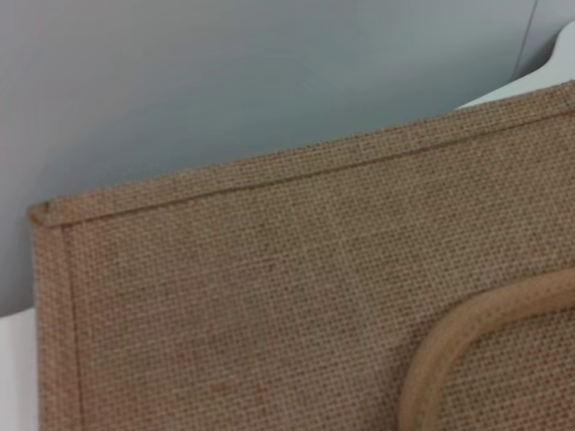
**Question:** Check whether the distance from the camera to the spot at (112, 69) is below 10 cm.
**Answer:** No

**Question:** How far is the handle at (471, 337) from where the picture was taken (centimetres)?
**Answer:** ~21.1 cm

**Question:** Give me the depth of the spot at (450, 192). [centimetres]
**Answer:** ~24.3 cm

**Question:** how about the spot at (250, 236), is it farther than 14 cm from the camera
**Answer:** Yes

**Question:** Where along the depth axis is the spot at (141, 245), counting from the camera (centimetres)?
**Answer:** ~22.9 cm

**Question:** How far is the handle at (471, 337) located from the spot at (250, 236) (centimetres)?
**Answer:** ~8.9 cm

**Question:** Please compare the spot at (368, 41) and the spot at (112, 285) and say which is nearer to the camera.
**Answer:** The spot at (112, 285)

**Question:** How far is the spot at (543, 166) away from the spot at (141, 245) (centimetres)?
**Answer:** ~16.7 cm

